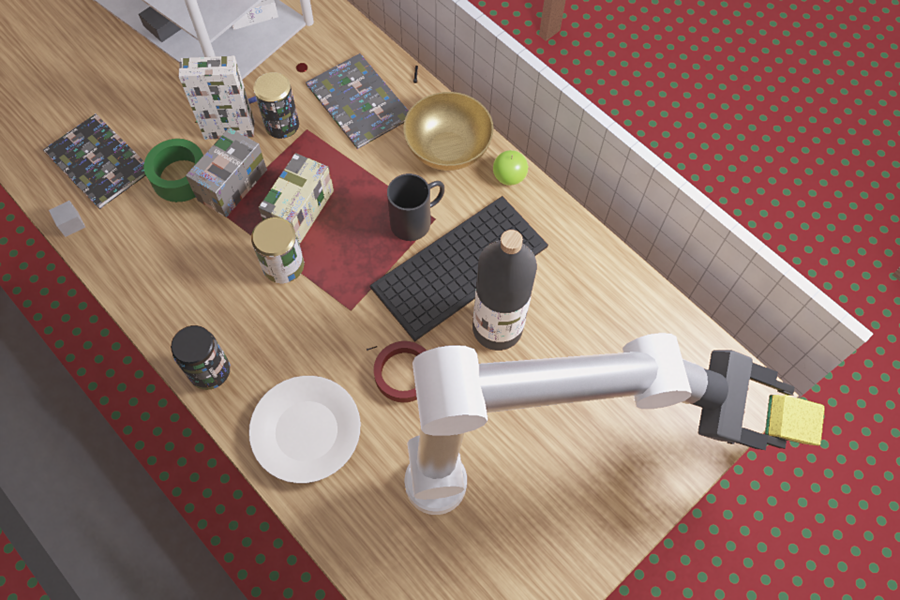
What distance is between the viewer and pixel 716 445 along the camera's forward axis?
1.413 metres

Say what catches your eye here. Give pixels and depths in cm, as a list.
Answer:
- keyboard (448, 269): 152.3 cm
- book (358, 100): 168.7 cm

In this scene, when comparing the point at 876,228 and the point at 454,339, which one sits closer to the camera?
the point at 454,339

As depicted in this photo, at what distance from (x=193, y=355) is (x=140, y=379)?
3.597ft

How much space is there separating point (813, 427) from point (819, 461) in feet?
3.470

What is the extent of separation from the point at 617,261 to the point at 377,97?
0.565 metres

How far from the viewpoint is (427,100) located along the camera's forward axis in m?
1.635

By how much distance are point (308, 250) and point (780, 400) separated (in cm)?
82.6

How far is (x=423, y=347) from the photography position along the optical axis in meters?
1.454

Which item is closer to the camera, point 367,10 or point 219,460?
point 367,10

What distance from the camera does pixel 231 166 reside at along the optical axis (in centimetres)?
152.8

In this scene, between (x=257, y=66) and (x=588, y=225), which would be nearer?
(x=588, y=225)

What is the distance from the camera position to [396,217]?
150.2 centimetres

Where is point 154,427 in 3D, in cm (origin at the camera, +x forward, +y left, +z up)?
(227.9, 77.8, -33.4)

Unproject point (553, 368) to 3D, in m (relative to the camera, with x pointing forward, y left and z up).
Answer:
(1.035, -0.124, -0.082)

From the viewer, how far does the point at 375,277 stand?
1.534 meters

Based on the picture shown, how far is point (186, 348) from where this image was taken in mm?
1343

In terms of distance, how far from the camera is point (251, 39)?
5.747 feet
